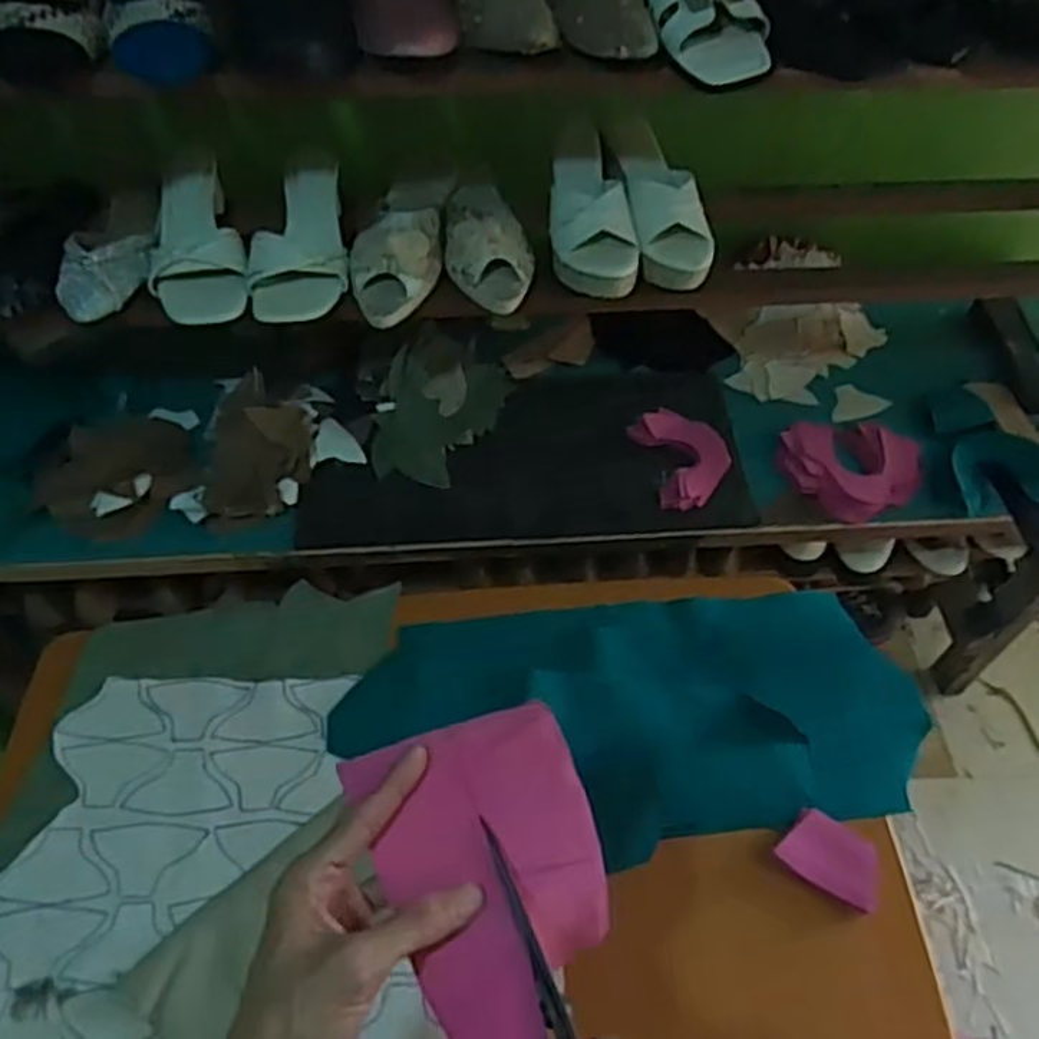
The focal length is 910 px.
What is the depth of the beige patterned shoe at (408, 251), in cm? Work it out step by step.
Opposite edges: (408, 180), (384, 329)
Physical size across the view ≈ 15.6 cm
Size in the image = √((408 − 384)² + (329 − 180)²) = 151 px
Depth = focal length × physical size ÷ size in the image = 910 × 15.6 ÷ 151 = 94.0 cm
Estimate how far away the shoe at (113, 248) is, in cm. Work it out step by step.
Opposite edges: (119, 192), (91, 323)
Physical size across the view ≈ 13.7 cm
Size in the image = √((119 − 91)² + (323 − 192)²) = 134 px
Depth = focal length × physical size ÷ size in the image = 910 × 13.7 ÷ 134 = 93.0 cm
